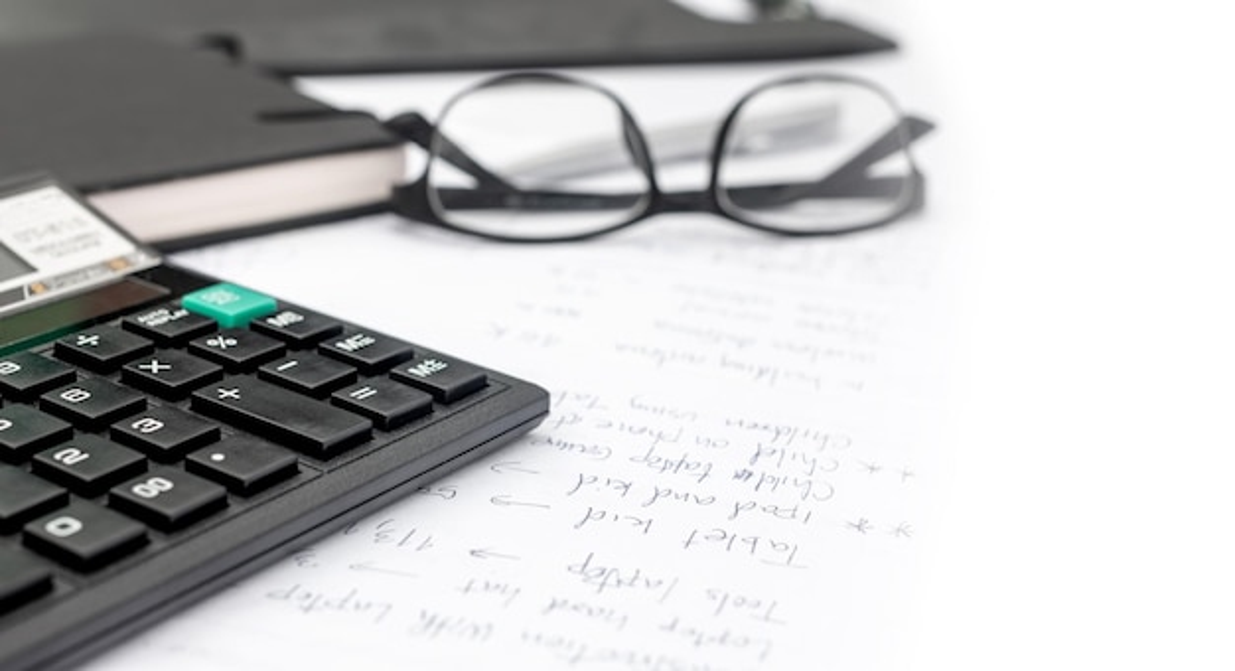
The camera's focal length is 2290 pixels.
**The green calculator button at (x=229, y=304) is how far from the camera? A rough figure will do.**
About 427 mm.

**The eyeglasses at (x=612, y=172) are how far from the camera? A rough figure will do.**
About 584 mm.

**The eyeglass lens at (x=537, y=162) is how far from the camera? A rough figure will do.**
About 571 mm.

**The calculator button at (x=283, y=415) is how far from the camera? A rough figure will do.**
About 392 mm.

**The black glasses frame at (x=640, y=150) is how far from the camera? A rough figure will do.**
About 541 mm.

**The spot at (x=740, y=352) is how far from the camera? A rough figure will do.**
About 465 mm.

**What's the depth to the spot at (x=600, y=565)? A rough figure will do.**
The spot at (x=600, y=565) sits about 386 mm away.

